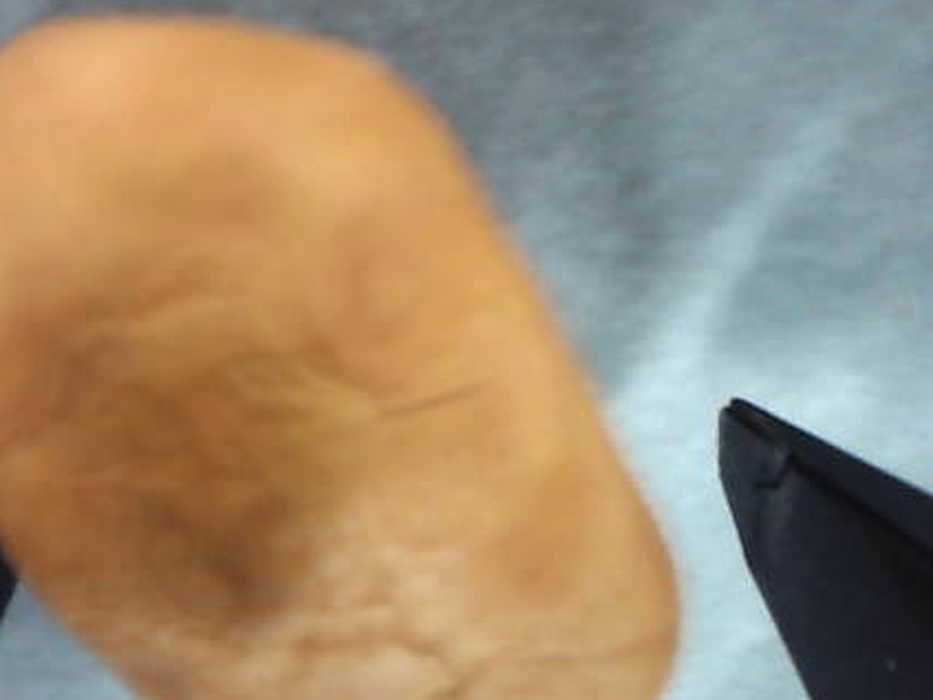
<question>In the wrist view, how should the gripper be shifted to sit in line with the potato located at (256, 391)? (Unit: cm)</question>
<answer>1.2 left, then 2.3 up</answer>
